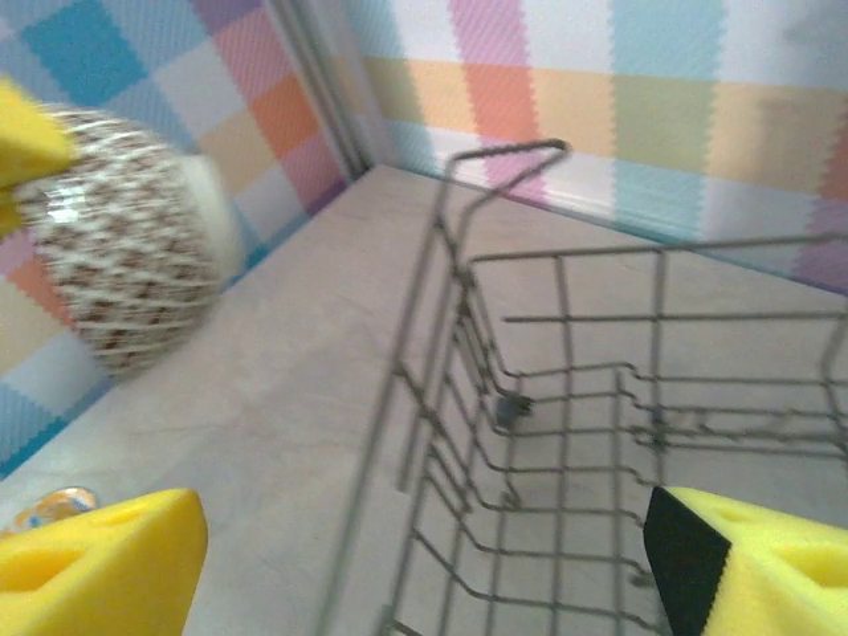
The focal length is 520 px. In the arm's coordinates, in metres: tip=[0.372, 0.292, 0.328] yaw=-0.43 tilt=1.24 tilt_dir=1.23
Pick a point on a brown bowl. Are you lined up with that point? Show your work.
Brown bowl: pixel (119, 252)
Going straight down, the gripper lands: below the picture
Gap right in the picture: about -0.101 m
Gap up in the picture: about 0.096 m
Picture right, in the arm's axes = (cos(yaw), sin(yaw)) = (cos(-0.43), sin(-0.43)) = (0.909, -0.417)
Picture up, in the arm's axes = (-sin(yaw), cos(yaw)) = (0.417, 0.909)
Move = gap right * picture right + gap up * picture up = -0.101 * (0.909, -0.417) + 0.096 * (0.417, 0.909) = (-0.052, 0.129) m
Target = tip + move = (0.372, 0.292) + (-0.052, 0.129) = (0.320, 0.421) m
Length of the move = sqrt((-0.052)^2 + 0.129^2) = 0.139 m
Lined up (within 0.02 m)? 0.139 >= 0.02, so no
